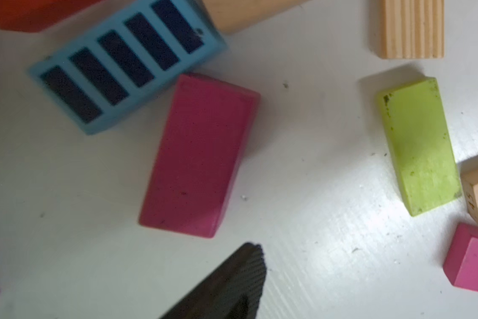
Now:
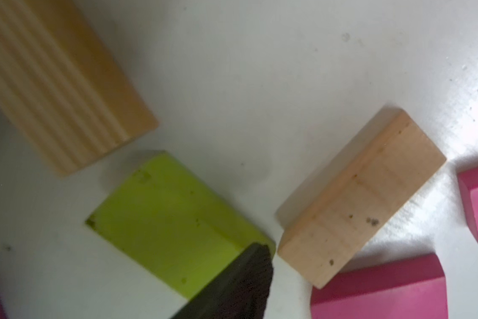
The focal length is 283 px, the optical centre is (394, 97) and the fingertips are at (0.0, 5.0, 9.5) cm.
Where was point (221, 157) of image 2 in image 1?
[456, 101]
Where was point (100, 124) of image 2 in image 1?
[431, 39]
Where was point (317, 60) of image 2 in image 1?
out of view
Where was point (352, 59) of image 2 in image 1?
out of view
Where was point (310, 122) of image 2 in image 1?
out of view
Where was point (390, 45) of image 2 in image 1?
out of view
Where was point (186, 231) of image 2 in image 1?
[433, 138]
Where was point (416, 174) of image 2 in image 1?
out of view
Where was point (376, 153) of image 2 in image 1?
out of view
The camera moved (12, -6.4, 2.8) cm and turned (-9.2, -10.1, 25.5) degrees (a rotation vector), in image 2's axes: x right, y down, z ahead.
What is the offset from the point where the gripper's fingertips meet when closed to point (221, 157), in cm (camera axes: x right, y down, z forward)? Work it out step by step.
Match in image 1: (456, 101)
Lens distortion: small
Without the rotation = (456, 101) rotated by (9.2, 10.1, -25.5) degrees = (496, 15)
Disparity in x = 496 - 221 = 275 px
Pixels from centre = 496 - 394 = 102 px
Depth = (focal length * move right - pixels from centre * move ahead) / disparity = (283 * 12 - 102 * 2.8) / 275 = (3396 - 285.6) / 275 = 3110.4 / 275 = 11.3 cm
Right of the camera: about -6.9 cm
Down from the camera: about 2.2 cm
Offset = (right, down, depth) - fingertips = (-6.9, 2.2, 11.3) - (0.0, 5.0, 9.5) = (-6.9, -2.8, 1.8) cm
Between the fingers? no
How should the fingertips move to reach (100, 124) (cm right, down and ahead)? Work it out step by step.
Match in image 1: (431, 39)
Lens distortion: small
Without the rotation = (431, 39) rotated by (9.2, 10.1, -25.5) degrees = (443, -35)
Disparity in x = 443 - 100 = 343 px
Pixels from centre = 443 - 394 = 49 px
Depth = (focal length * move right - pixels from centre * move ahead) / disparity = (283 * 12 - 49 * 2.8) / 343 = (3396 - 137.2) / 343 = 3258.8 / 343 = 9.5 cm
Right of the camera = (x - centre x) * depth / focal length = (100 - 394) * 9.5 / 283 = -9.9 cm
Down from the camera = (y - centre y) * depth / focal length = (124 - 97) * 9.5 / 283 = 0.9 cm
Offset = (right, down, depth) - fingertips = (-9.9, 0.9, 9.5) - (0.0, 5.0, 9.5) = (-9.9, -4.1, 0.0) cm
Between the fingers? no
